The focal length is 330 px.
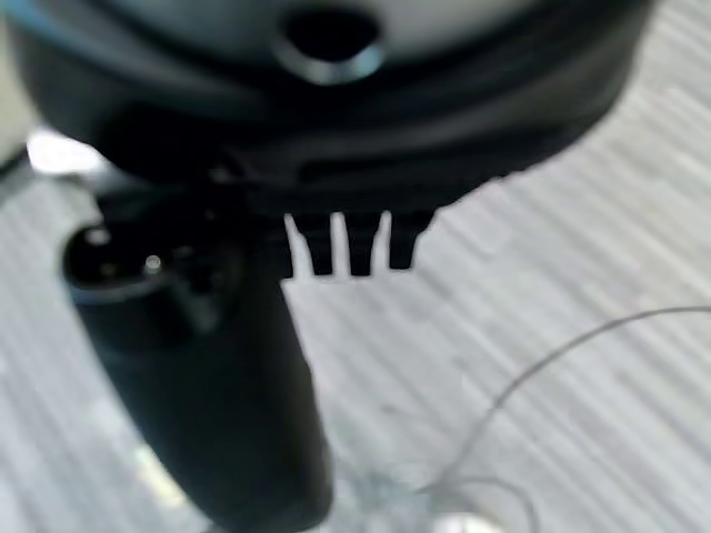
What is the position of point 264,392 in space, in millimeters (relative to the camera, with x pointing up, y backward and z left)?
(-25, -73, 20)

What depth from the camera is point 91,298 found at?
5.1cm

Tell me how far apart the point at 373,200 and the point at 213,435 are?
61 millimetres

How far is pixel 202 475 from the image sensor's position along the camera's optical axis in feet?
0.255

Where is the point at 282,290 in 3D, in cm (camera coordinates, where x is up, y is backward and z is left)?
(-0.3, -7.5, 1.6)

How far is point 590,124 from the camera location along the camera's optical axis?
6.8 cm

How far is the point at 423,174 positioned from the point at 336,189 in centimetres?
1.7

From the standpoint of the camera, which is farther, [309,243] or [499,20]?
[309,243]

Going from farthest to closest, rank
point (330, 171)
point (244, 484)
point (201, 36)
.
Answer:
point (244, 484)
point (330, 171)
point (201, 36)

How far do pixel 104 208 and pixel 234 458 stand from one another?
59 millimetres

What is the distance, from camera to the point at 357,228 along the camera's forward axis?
0.111 meters

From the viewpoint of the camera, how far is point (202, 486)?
0.263 ft

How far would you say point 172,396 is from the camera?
62mm

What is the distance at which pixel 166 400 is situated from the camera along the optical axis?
62 millimetres

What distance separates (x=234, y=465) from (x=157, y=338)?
0.133 feet

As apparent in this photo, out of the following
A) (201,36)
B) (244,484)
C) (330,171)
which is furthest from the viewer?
(244,484)

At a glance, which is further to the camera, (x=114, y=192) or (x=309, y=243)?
(x=309, y=243)

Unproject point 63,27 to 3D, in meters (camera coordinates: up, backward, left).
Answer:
(0.030, -0.039, 0.035)

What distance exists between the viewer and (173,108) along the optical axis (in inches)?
1.68

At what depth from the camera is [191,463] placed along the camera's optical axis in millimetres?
75

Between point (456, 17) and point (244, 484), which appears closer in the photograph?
point (456, 17)

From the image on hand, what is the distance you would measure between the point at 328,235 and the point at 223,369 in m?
0.052

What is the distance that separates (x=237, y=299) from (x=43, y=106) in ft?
0.134
